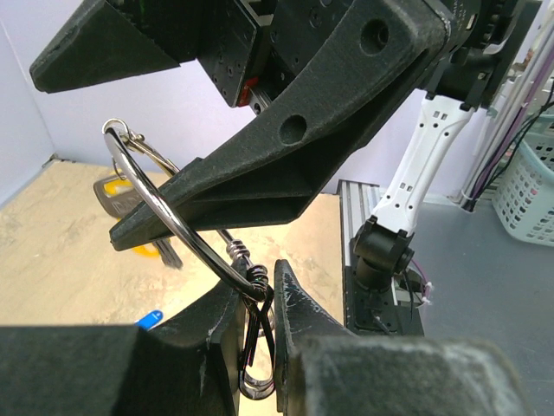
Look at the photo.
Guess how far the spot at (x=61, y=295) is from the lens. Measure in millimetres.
~550 mm
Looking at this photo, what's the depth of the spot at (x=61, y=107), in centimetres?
~78.4 cm
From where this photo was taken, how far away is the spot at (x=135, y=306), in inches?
~21.5 in
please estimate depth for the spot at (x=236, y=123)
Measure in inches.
~29.4 in
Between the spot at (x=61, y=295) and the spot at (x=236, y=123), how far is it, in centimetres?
~46.9 cm
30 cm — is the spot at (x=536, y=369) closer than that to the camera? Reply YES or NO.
NO
